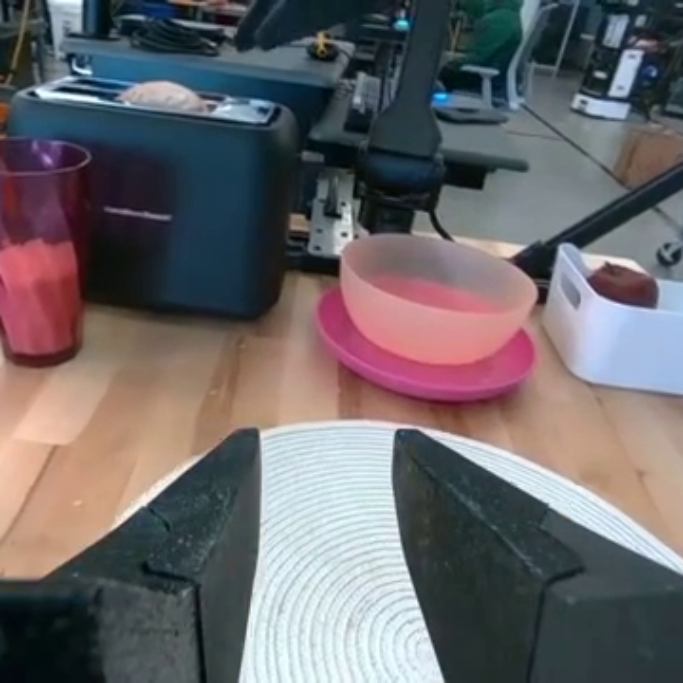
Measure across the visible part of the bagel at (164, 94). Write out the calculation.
Real size ~ 6.2 cm
Edges: (127, 90), (202, 99)
Apparent size = sqrt((202 - 127)**2 + (99 - 90)**2) = 76 px
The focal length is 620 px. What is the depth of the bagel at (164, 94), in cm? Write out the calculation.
Distance = focal length * real size / apparent size = 620 * 6.2 / 76 = 50.6 cm
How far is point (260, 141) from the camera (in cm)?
48.1
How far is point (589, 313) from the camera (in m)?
0.526
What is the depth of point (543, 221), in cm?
347.8
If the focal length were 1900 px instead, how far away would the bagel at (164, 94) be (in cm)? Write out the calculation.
Distance = focal length * real size / apparent size = 1900 * 6.2 / 76 = 155.0 cm
